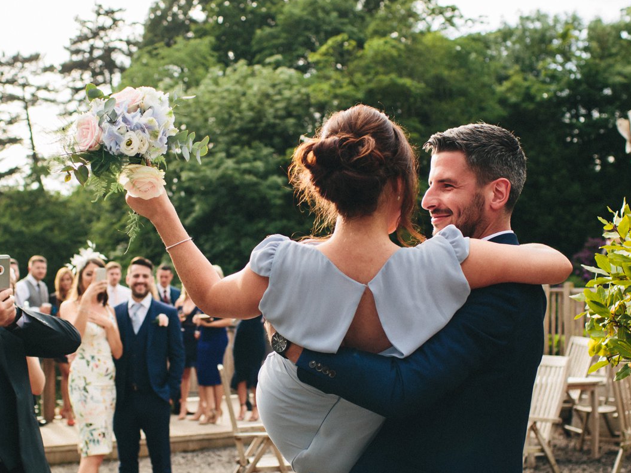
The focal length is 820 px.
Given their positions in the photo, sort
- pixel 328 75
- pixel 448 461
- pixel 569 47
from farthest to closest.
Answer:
1. pixel 569 47
2. pixel 328 75
3. pixel 448 461

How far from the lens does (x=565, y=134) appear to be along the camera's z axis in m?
31.2

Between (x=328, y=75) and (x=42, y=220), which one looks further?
(x=42, y=220)

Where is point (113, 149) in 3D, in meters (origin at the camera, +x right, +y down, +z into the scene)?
(-0.53, -0.23, 2.13)

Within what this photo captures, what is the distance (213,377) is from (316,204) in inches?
354

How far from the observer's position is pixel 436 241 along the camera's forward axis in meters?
1.89

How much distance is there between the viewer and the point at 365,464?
1.96 metres

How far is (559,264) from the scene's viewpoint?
1.93 metres

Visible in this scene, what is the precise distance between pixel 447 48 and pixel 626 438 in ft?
67.9

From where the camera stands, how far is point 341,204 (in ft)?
6.37

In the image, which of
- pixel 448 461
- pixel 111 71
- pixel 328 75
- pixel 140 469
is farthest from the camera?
pixel 111 71

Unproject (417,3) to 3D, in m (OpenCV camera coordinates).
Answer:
(3.52, -8.09, 29.15)

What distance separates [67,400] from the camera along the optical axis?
10.7m

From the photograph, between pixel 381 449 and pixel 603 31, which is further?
pixel 603 31

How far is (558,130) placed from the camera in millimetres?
31094

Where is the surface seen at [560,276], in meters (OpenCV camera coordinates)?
(0.56, 0.09, 1.91)

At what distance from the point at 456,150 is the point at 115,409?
529 cm

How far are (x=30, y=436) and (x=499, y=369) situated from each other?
2165 millimetres

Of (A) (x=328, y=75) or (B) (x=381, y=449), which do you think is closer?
(B) (x=381, y=449)

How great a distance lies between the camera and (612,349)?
9.44 feet

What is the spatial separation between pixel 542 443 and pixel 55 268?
2890cm

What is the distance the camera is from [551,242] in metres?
30.5

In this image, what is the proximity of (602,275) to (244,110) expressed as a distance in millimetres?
23063
